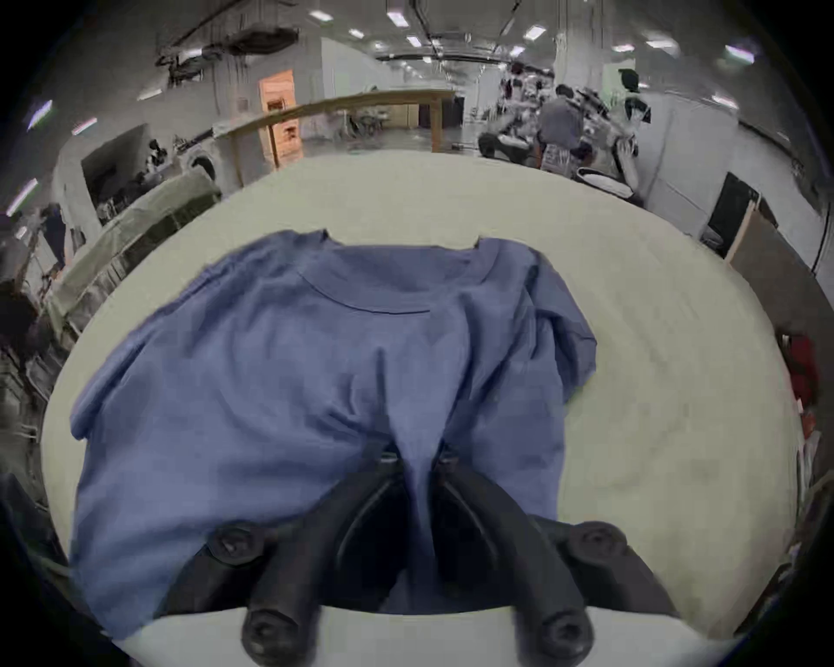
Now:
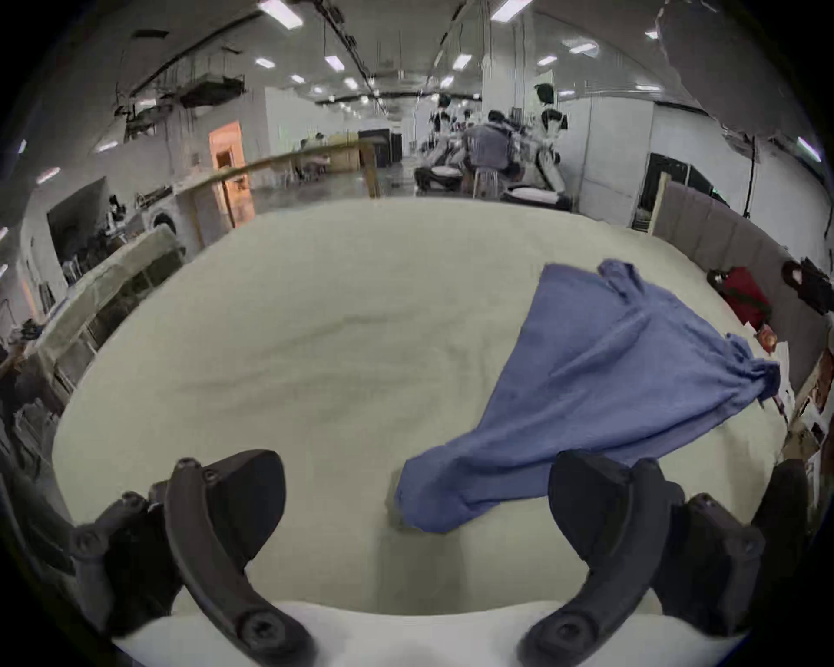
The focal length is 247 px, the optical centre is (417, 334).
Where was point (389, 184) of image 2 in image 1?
[449, 146]
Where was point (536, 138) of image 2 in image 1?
[618, 124]
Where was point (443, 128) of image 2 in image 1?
[514, 95]
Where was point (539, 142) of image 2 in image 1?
[621, 129]
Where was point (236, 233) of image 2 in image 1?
[276, 175]
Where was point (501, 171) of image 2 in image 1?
[572, 151]
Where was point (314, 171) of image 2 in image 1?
[370, 125]
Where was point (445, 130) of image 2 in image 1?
[517, 98]
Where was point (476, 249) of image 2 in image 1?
[607, 238]
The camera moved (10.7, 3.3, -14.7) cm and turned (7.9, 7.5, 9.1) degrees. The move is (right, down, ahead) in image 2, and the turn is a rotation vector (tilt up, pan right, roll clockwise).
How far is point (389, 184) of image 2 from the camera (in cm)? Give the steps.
Match in image 1: (449, 146)
Lens distortion: too large to triangulate
Estimated depth ≈ 379.0 cm
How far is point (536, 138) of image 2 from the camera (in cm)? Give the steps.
Match in image 1: (618, 124)
Lens distortion: too large to triangulate
Estimated depth ≈ 159.2 cm
